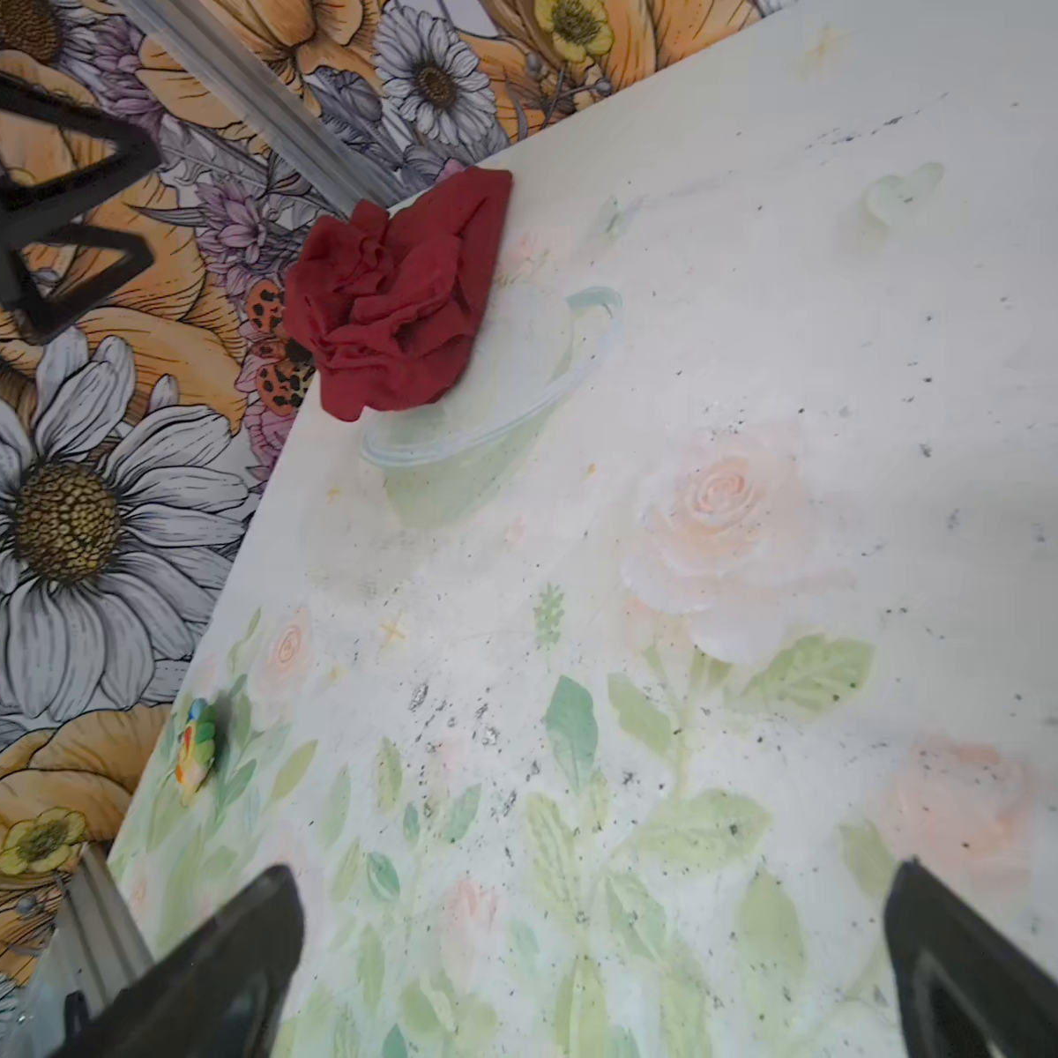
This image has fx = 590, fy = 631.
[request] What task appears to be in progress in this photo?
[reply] Possibly picking up a red cloth
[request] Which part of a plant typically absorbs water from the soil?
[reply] The roots typically absorb water from the soil.
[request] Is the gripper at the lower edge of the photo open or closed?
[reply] The gripper is open.
[request] What's the distance to the red fabric seen at column 392, row 294 from the camera position?
[reply] The distance between the lens and the red fabric seen at column 392, row 294 is 17.5 in.
[request] What does the red fabric seen at column 392, row 294 measure across?
[reply] Measured across, the red fabric seen at column 392, row 294 comes to 7.0 in.
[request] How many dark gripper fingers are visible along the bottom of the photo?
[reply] Two dark gripper fingers are visible.
